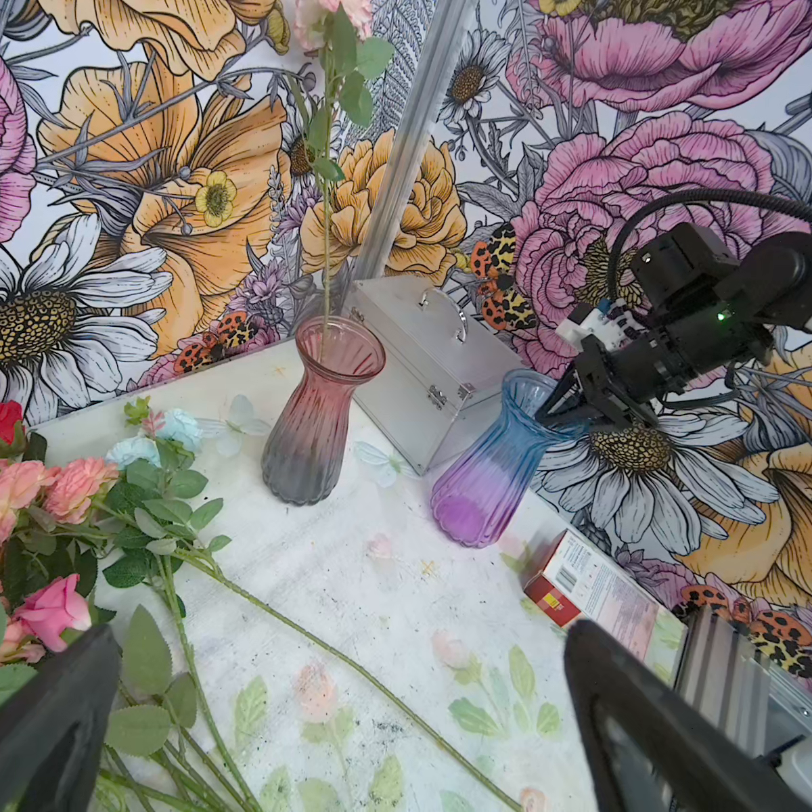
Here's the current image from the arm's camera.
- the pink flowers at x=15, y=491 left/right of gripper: left
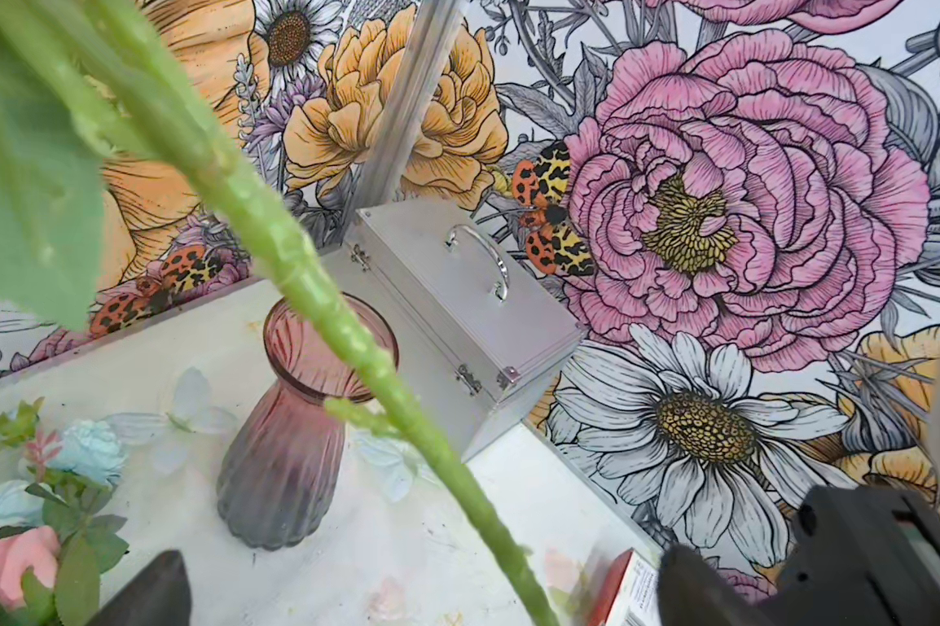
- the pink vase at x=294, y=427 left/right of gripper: left
